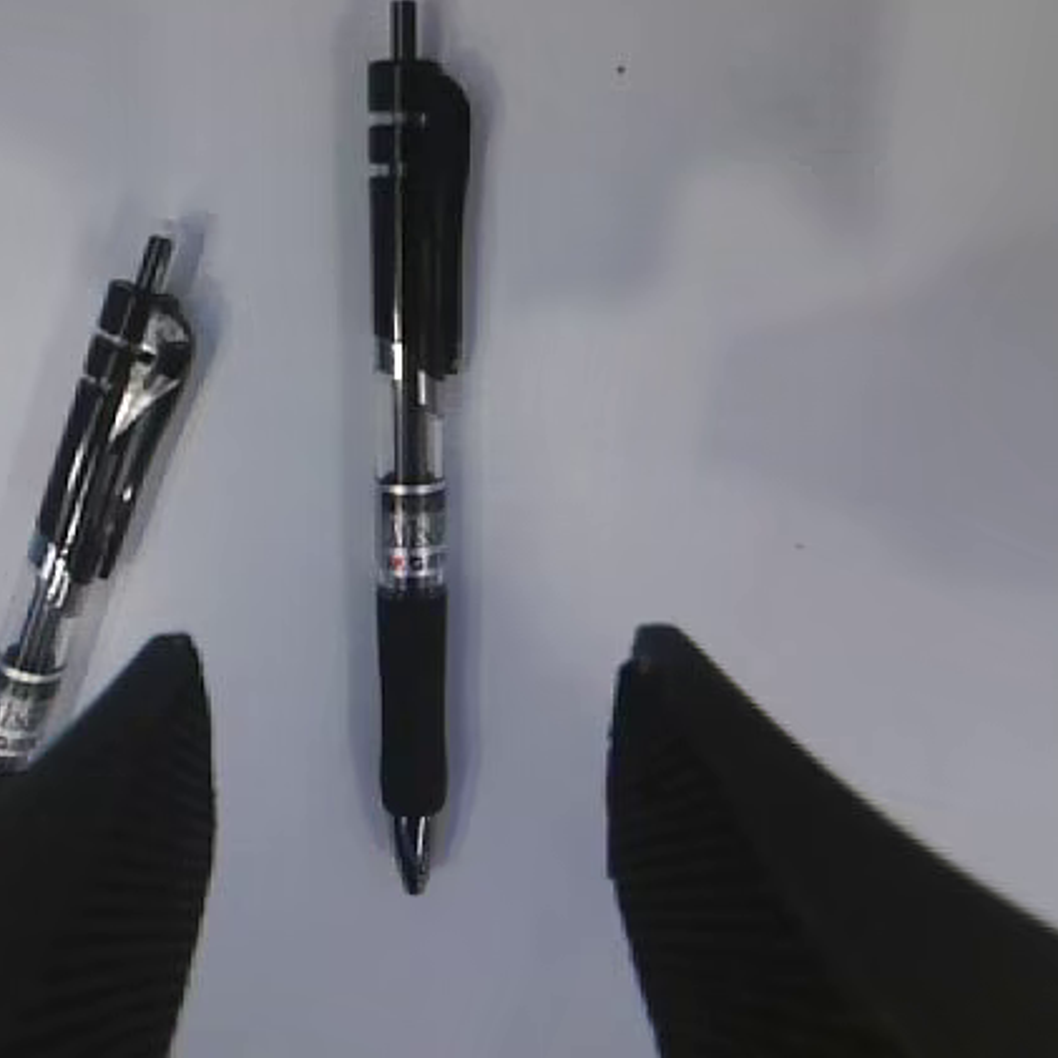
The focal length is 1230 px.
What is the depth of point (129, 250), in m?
0.203
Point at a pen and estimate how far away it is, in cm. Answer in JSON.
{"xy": [418, 104], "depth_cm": 18.8}
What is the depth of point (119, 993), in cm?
8.8
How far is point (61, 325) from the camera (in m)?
0.205
